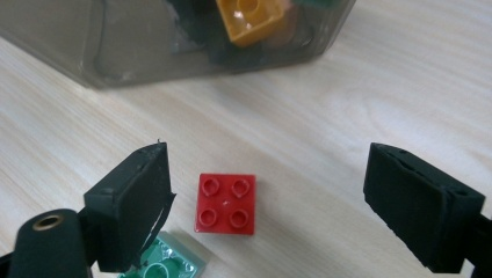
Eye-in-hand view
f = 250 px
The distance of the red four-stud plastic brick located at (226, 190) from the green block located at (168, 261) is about 5 cm.
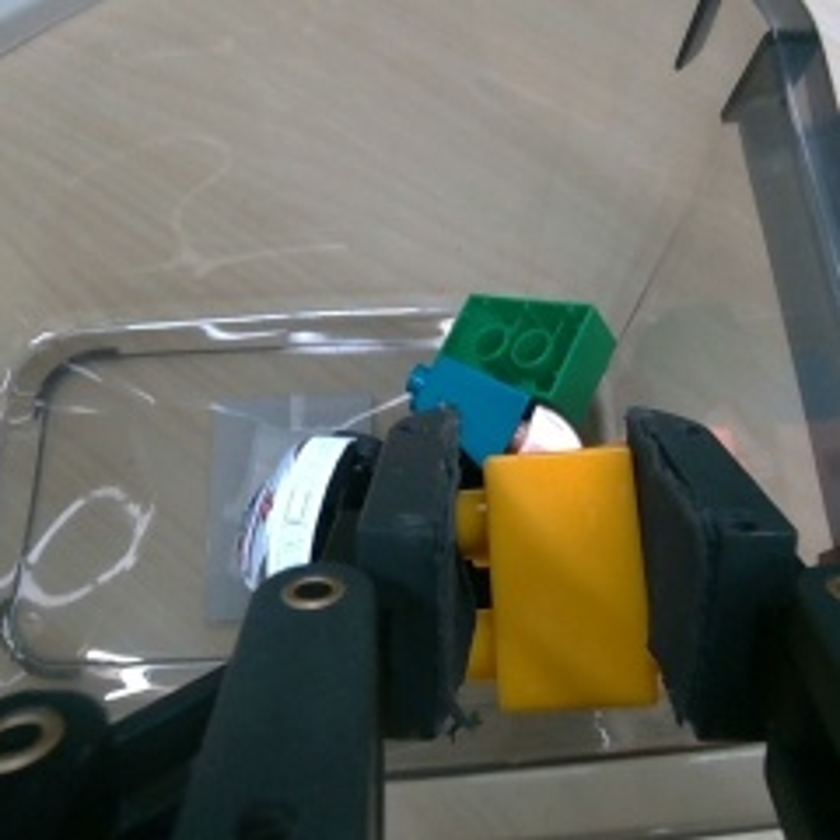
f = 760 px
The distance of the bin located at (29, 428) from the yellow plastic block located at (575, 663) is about 22 cm.
